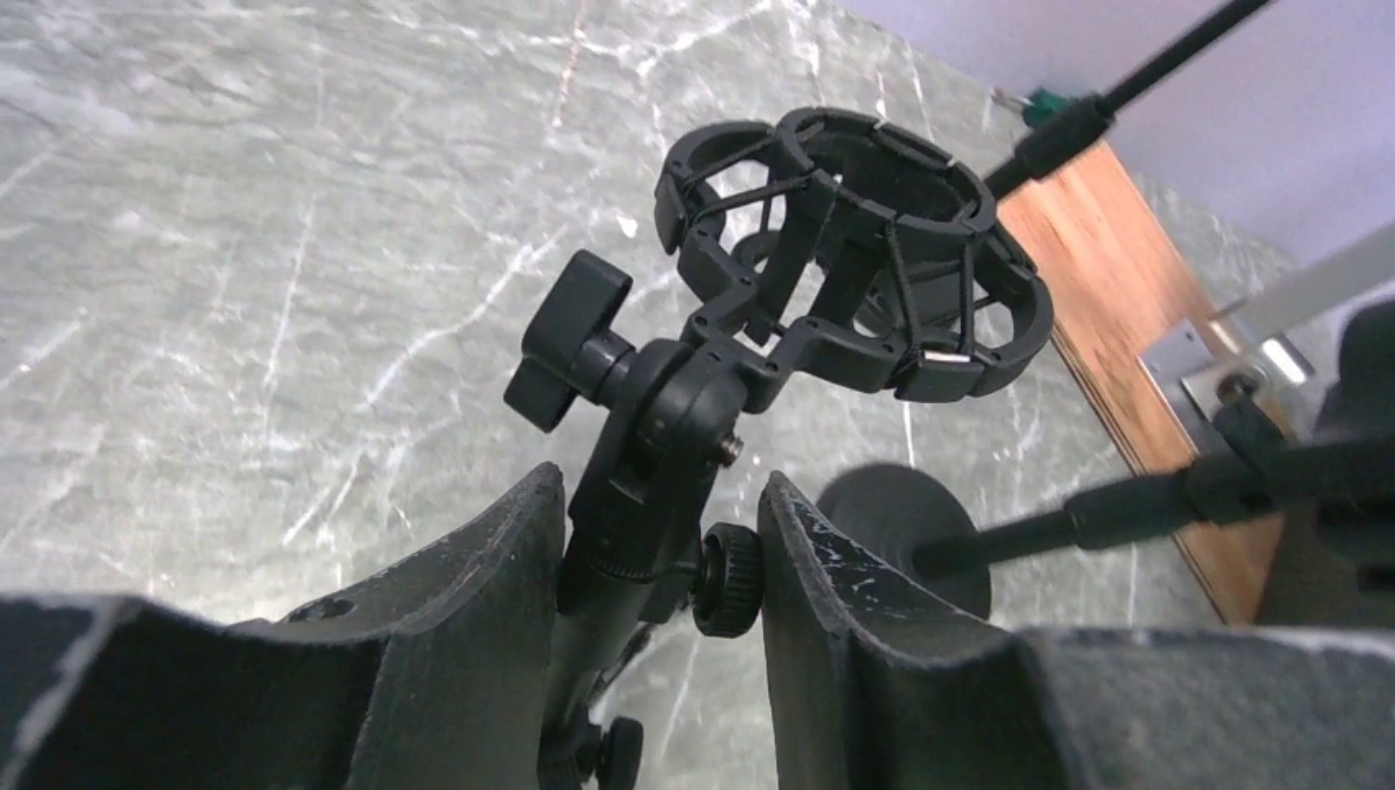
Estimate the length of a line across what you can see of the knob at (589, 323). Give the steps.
Physical size ≈ 3.2 cm
Edge pixels: (528, 419), (622, 272)
Apparent size = √((622 − 528)² + (419 − 272)²) = 174 px
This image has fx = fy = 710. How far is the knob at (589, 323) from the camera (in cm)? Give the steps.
Distance = focal length × physical size ÷ apparent size = 710 × 3.2 ÷ 174 = 13.1 cm
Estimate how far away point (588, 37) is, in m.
0.402
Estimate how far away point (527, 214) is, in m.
0.341
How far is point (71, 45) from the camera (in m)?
0.274
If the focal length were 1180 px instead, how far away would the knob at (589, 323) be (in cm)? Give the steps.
Distance = focal length × physical size ÷ apparent size = 1180 × 3.2 ÷ 174 = 21.7 cm
